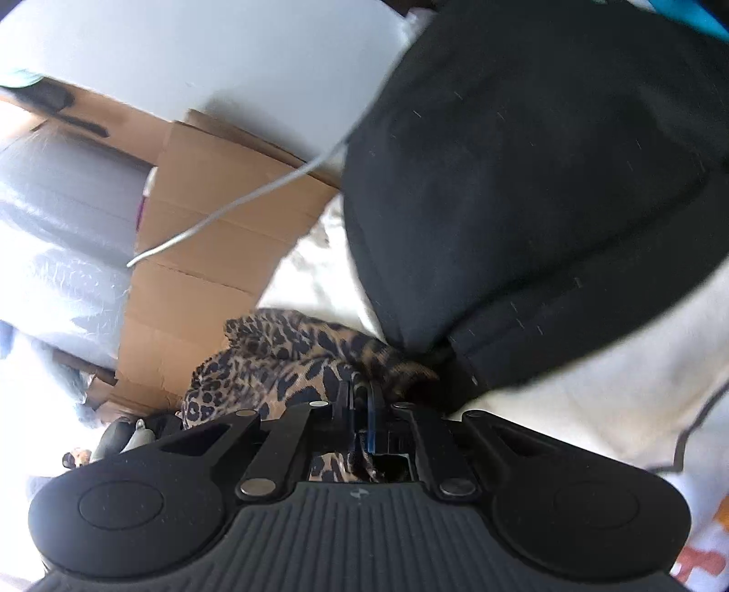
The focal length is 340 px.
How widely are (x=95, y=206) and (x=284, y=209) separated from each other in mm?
475

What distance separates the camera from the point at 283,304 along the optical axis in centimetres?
36.3

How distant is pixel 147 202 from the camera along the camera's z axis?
0.335 m

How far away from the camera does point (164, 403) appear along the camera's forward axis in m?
0.810

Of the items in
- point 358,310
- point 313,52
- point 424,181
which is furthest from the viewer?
point 313,52

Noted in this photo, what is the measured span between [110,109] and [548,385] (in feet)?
2.718

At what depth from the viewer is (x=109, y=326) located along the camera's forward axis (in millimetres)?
605

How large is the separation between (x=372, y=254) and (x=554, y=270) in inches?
4.94

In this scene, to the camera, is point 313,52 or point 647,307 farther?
point 313,52

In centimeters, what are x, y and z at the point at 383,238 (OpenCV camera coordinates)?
(1.3, -4.2, 19.7)

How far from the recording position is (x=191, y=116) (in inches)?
10.84

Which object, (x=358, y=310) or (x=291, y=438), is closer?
(x=291, y=438)

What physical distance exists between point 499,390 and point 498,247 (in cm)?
6.0

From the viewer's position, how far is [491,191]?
0.419ft

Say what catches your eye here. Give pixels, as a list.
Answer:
- grey cable (260, 191)

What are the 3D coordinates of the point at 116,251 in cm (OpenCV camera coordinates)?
(-46.7, -11.2, 51.5)

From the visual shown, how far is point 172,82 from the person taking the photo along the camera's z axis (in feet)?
0.840

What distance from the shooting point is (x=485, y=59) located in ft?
0.493
